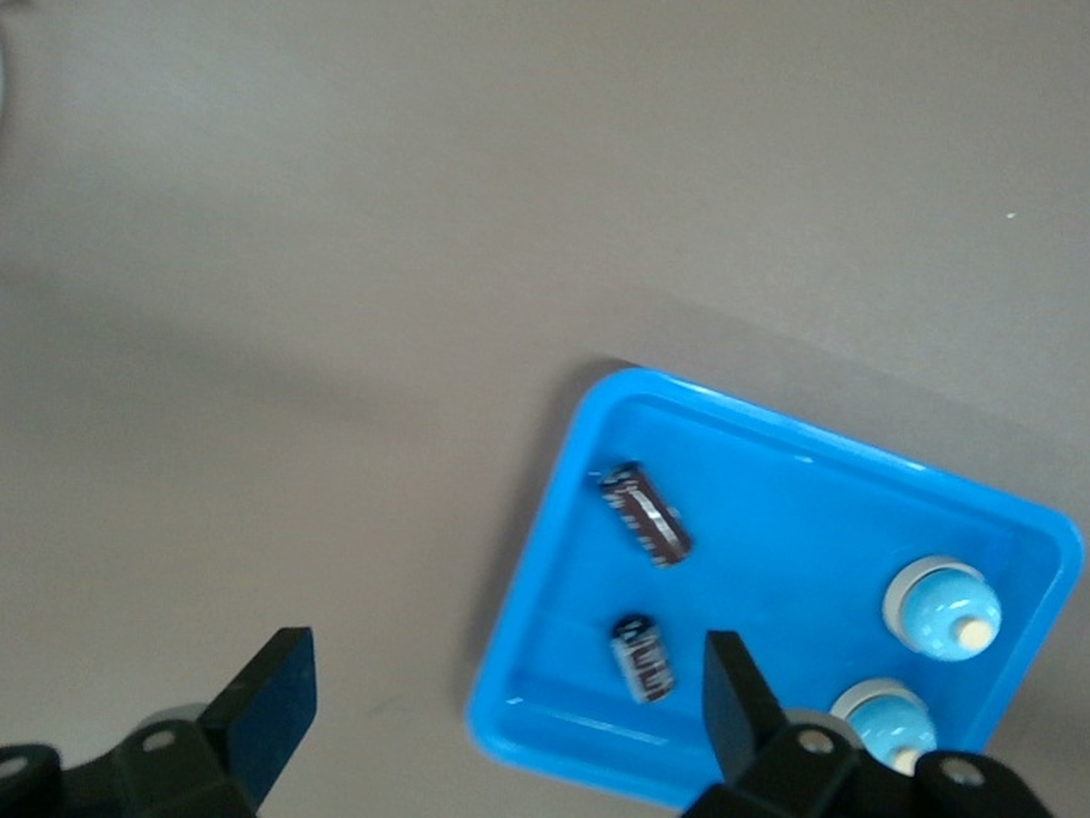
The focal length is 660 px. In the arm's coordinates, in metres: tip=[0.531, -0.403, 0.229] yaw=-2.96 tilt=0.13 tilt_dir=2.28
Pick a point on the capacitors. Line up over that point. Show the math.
Capacitors: pixel (642, 658)
Where the gripper would land: (507, 444)
Gap right in the image ≈ 0.078 m
Gap up in the image ≈ -0.131 m
Image right, in the arm's axes = (cos(yaw), sin(yaw)) = (cos(-2.96), sin(-2.96)) = (-0.984, -0.181)
Image up, in the arm's axes = (-sin(yaw), cos(yaw)) = (0.181, -0.984)
Move = gap right * image right + gap up * image up = 0.078 * (-0.984, -0.181) + (-0.131) * (0.181, -0.984) = (-0.100, 0.115) m
Goal = tip + move = (0.531, -0.403) + (-0.100, 0.115) = (0.431, -0.288) m
Length of the move = sqrt((-0.100)^2 + 0.115^2) = 0.152 m
Lined up before moving (within 0.02 m)? 0.152 >= 0.02, so no
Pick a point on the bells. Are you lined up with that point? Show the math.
Bells: pixel (881, 718)
Where the gripper would land: (507, 444)
Gap right in the image ≈ 0.229 m
Gap up in the image ≈ -0.178 m
Image right, in the arm's axes = (cos(yaw), sin(yaw)) = (cos(-2.96), sin(-2.96)) = (-0.984, -0.181)
Image up, in the arm's axes = (-sin(yaw), cos(yaw)) = (0.181, -0.984)
Move = gap right * image right + gap up * image up = 0.229 * (-0.984, -0.181) + (-0.178) * (0.181, -0.984) = (-0.258, 0.134) m
Goal = tip + move = (0.531, -0.403) + (-0.258, 0.134) = (0.273, -0.269) m
Length of the move = sqrt((-0.258)^2 + 0.134^2) = 0.291 m
Lined up (within 0.02 m)? 0.291 >= 0.02, so no
